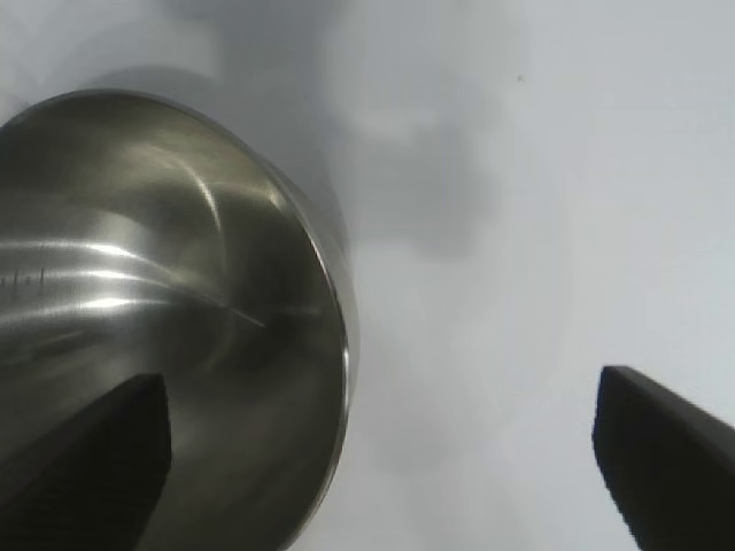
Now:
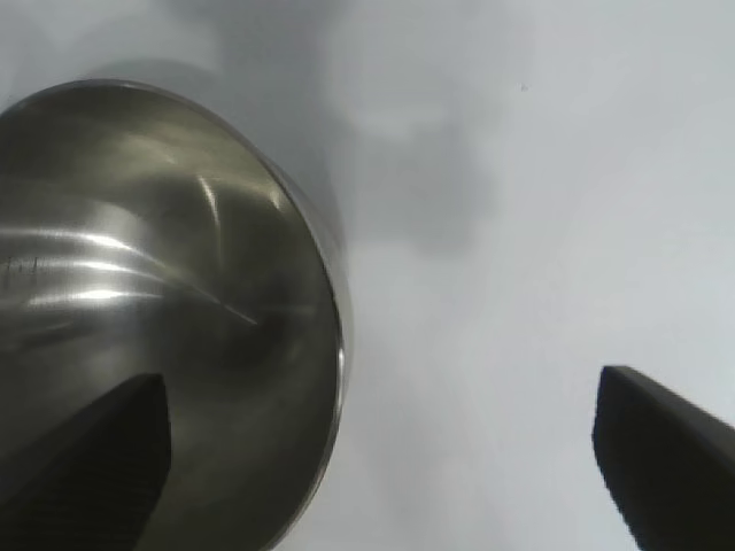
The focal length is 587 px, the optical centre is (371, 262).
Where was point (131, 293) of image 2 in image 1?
[138, 300]
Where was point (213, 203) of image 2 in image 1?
[214, 208]
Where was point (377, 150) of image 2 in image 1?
[376, 148]
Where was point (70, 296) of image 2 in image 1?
[78, 306]
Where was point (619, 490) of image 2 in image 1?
on the gripper
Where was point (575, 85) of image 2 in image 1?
[573, 74]
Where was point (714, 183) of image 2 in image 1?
[717, 167]
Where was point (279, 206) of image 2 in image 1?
[280, 207]
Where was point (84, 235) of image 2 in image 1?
[89, 245]
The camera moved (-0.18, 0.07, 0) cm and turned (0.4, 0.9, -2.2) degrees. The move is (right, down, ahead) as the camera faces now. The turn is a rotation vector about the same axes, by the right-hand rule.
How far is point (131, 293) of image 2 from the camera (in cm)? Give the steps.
Match in image 1: (138, 300)
Lens distortion: small
With the camera's turn undone = (138, 300) rotated by (-0.4, -0.9, 2.2) degrees = (126, 295)
Shift in x = 126 - 131 = -5 px, too small to triangulate
Depth ≈ 21.2 cm
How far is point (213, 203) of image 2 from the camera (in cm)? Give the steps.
Match in image 1: (214, 208)
Lens distortion: small
With the camera's turn undone = (214, 208) rotated by (-0.4, -0.9, 2.2) degrees = (206, 206)
Shift in x = 206 - 213 = -7 px, too small to triangulate
Depth ≈ 20.2 cm
